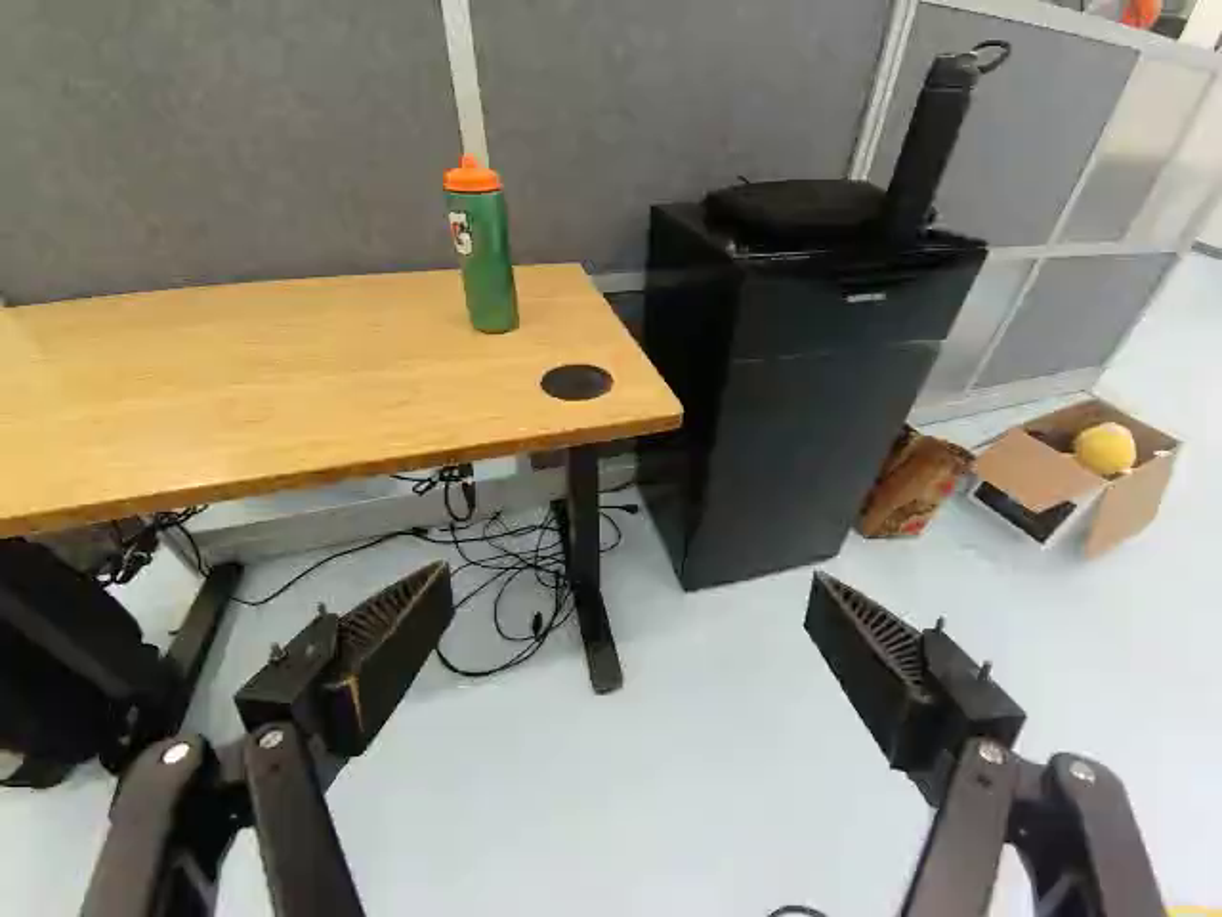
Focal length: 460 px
1. Which is farther out, the open cardboard box or the green bottle?
A) the open cardboard box B) the green bottle
A
2. Hey, how wide's the green bottle?
A) 7.6 cm B) 15.3 cm C) 3.8 cm D) 31.0 cm
A
3. Which is farther out, the black cabinet or the table?
A) the table B) the black cabinet
B
